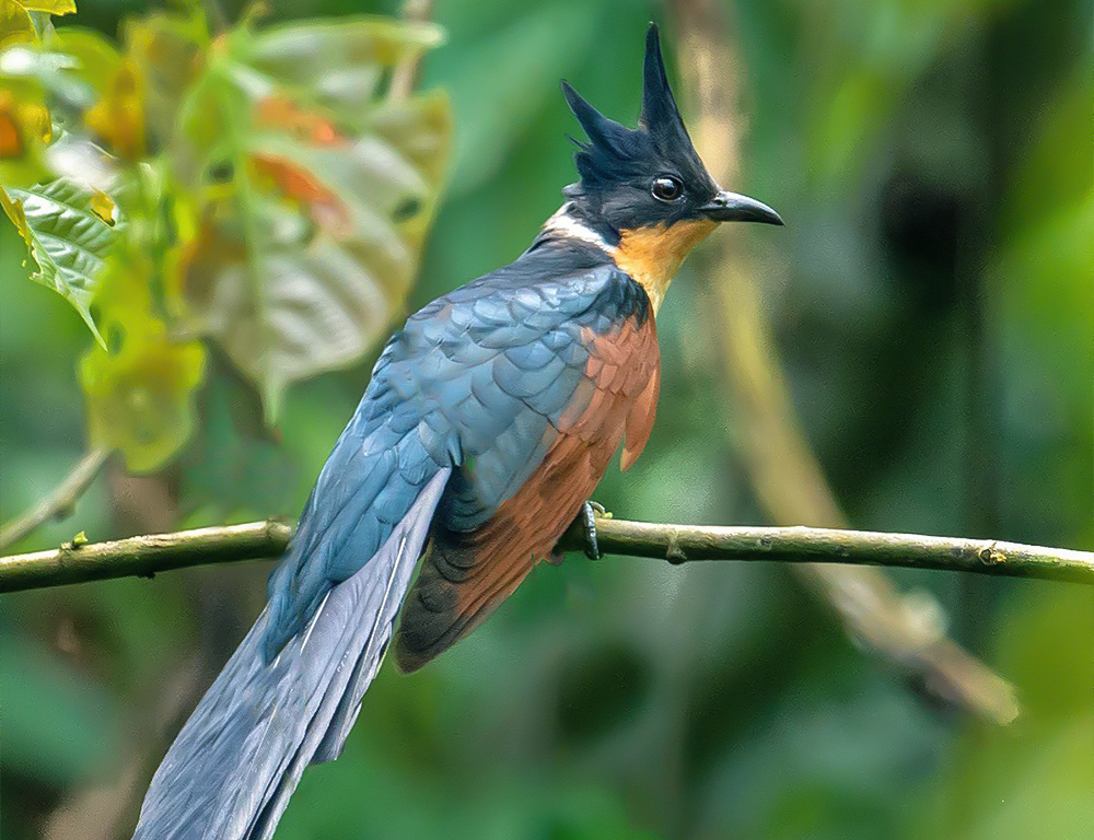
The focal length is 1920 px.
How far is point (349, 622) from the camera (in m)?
0.494
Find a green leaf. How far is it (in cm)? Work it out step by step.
Position in the image: (307, 194)
Edge pixels: (268, 420), (340, 23)
Size in pixels = sqrt((340 - 268)**2 + (420 - 23)**2) = 403 px
True size ~ 12.0 cm
Distance = focal length * true size / size in pixels = 1920 * 12.0 / 403 = 57.2 cm
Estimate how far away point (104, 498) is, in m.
0.665
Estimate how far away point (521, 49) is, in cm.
71.6
